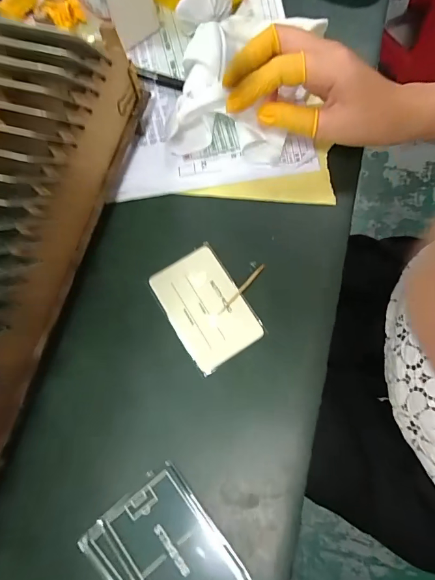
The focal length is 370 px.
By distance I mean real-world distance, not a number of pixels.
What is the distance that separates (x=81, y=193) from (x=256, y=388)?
0.635ft

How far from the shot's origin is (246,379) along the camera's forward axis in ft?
0.930

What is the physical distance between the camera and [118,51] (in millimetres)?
283

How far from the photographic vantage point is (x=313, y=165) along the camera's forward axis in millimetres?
309

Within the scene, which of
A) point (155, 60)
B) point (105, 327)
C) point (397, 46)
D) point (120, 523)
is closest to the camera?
point (120, 523)

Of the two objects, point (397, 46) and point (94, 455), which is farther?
point (397, 46)

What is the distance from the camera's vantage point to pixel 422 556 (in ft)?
1.153

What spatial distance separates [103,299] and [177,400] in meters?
0.096

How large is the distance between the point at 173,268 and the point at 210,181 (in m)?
0.082

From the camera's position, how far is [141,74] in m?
0.342

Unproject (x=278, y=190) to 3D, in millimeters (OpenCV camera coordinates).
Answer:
(53, -84, 308)

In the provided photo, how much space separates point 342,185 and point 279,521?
0.254 meters

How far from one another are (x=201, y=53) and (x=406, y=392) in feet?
1.173

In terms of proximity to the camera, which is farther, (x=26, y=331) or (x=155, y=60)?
(x=155, y=60)

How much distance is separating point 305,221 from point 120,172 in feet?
0.527

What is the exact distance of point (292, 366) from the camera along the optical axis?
0.923 feet

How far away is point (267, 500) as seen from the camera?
0.802 feet

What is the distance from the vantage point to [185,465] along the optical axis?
0.847 ft

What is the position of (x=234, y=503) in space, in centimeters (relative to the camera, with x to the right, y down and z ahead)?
(1.3, 13.9, 24.6)

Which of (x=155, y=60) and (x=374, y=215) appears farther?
(x=374, y=215)

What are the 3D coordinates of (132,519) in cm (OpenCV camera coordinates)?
(-5.2, 14.7, 24.9)

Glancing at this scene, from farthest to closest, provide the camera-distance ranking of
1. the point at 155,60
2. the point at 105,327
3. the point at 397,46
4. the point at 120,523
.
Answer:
the point at 397,46 → the point at 155,60 → the point at 105,327 → the point at 120,523

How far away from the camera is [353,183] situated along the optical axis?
30.1 centimetres
